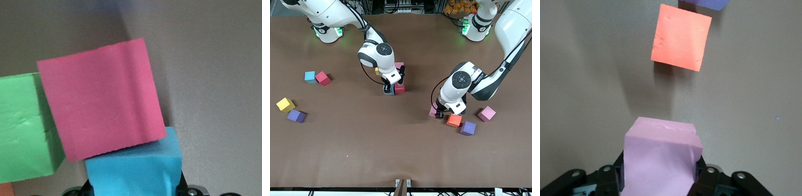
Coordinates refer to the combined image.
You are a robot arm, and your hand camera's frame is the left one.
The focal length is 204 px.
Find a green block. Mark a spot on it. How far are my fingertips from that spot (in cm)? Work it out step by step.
Where the fingertips would meet: pixel (138, 173), depth ≈ 16.4 cm
Green block: pixel (14, 130), depth ≈ 10.4 cm
Forward = object depth - fingertip depth = 10.4 - 16.4 = -6.0 cm
Right of the fingertips ≈ -6.1 cm
Down from the fingertips ≈ -4.3 cm
Straight-line distance = √(forward² + right² + down²) = √((-6.0)² + (-6.1)² + (-4.3)²) = 9.6 cm
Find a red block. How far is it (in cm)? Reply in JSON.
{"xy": [101, 106], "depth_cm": 10.7}
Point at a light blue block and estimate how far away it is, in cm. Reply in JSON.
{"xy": [135, 183], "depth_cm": 11.9}
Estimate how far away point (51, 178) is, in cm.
17.2
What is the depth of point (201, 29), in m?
0.173
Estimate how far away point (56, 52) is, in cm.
15.9
